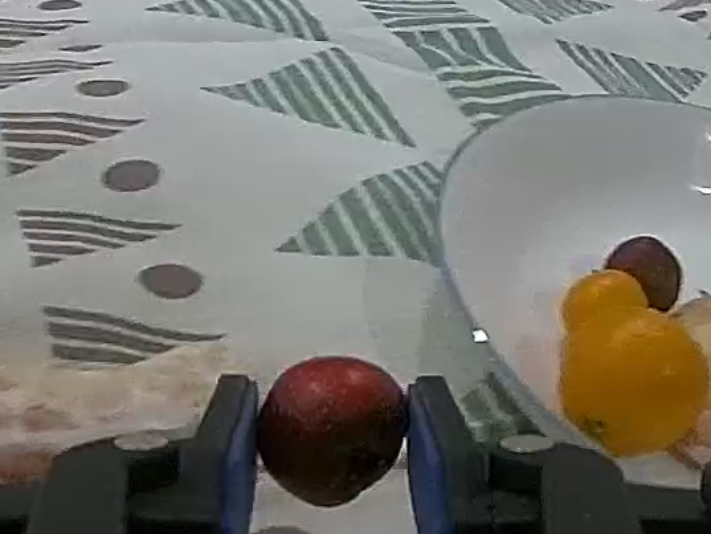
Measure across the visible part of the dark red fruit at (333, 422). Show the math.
Physical size ≈ 2.2 cm
Edge pixels: (302, 501), (358, 360)
Size in pixels = √((358 - 302)² + (501 - 360)²) = 152 px
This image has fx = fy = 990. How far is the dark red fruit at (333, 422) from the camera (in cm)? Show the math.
Depth = focal length × physical size / size in pixels = 990 × 2.2 / 152 = 14.3 cm
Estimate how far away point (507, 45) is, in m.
0.450
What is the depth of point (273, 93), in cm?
37.3
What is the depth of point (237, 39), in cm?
40.9
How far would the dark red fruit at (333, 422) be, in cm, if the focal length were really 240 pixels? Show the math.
Depth = focal length × physical size / size in pixels = 240 × 2.2 / 152 = 3.5 cm
